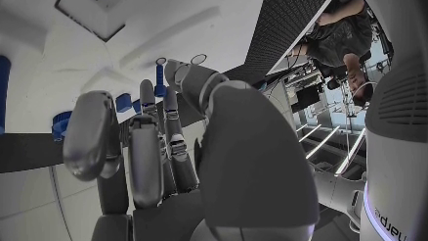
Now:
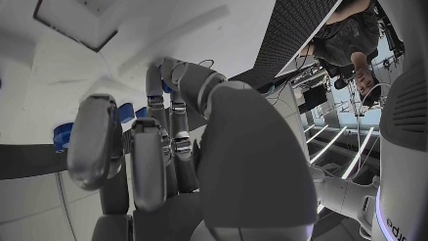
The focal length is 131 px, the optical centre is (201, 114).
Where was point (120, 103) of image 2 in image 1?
[118, 94]
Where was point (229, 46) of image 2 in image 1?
[220, 43]
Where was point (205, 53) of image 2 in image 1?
[199, 48]
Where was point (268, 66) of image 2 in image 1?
[258, 62]
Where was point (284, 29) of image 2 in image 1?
[273, 28]
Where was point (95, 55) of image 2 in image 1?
[101, 46]
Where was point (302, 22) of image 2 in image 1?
[290, 21]
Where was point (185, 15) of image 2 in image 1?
[181, 14]
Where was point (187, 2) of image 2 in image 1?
[183, 3]
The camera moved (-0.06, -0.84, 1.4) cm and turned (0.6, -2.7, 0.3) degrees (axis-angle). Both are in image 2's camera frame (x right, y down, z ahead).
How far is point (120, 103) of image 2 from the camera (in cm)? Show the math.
Same point in image 1: (118, 94)
Lens distortion: too large to triangulate
Depth: about 15.3 cm
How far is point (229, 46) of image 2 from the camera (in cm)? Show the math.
Same point in image 1: (220, 43)
Lens distortion: too large to triangulate
Depth: about 14.3 cm
